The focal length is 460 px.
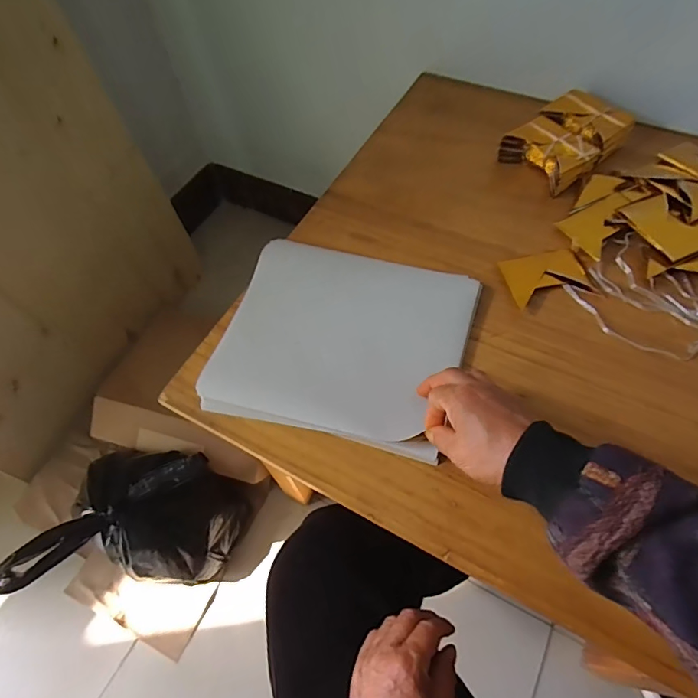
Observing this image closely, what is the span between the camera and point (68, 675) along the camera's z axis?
2.357ft

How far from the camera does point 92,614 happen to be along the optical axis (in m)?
0.772

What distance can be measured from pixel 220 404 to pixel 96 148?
632mm

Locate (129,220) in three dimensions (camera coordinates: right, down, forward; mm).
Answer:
(-442, -259, 927)

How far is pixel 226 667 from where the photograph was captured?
0.749m

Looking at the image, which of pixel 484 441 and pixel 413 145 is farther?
pixel 413 145

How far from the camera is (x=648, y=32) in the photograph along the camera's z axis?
580 mm

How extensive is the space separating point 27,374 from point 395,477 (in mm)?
767

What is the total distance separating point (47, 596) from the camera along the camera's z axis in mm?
781

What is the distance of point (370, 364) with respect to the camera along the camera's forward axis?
478 mm

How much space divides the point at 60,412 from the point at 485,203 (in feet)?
2.880

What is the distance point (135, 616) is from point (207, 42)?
41.76 inches

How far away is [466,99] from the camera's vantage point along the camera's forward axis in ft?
2.307

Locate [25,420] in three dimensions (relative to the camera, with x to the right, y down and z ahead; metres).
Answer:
(-0.606, 0.134, 0.861)

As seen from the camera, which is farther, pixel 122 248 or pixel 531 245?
pixel 122 248

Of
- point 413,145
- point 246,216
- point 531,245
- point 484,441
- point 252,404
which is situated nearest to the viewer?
point 484,441

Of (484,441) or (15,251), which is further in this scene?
(15,251)

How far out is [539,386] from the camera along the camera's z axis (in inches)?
18.19

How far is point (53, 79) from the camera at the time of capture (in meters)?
0.725

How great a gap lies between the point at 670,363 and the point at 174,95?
1.084 m

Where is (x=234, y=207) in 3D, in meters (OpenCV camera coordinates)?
(-0.318, -0.394, 1.276)

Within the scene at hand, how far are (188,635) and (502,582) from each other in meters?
0.622

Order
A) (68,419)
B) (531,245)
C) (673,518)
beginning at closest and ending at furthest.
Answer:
(673,518) → (531,245) → (68,419)
